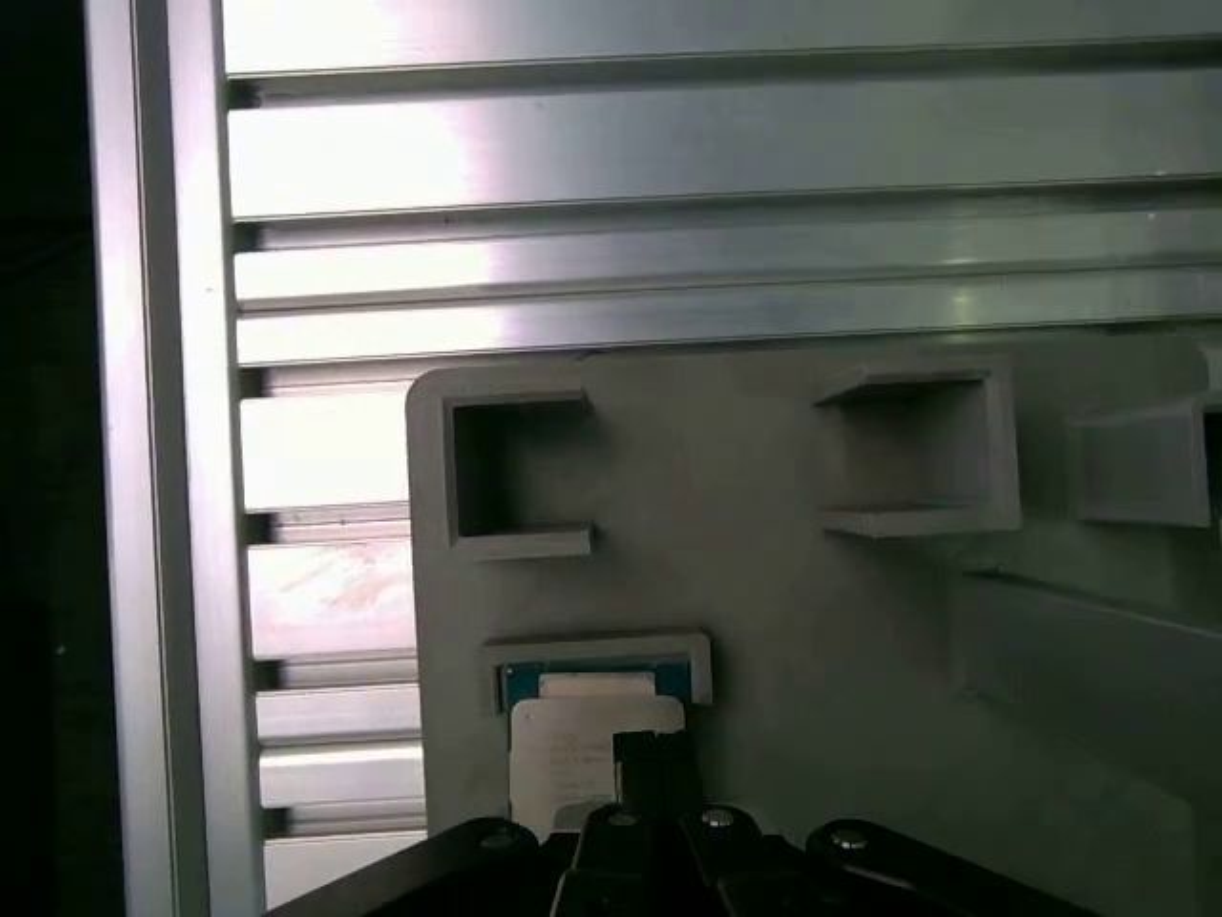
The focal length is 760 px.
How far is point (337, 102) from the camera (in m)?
0.211
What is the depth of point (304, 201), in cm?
20.7
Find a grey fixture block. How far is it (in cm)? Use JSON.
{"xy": [919, 428], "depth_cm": 19.9}
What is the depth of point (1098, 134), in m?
0.211
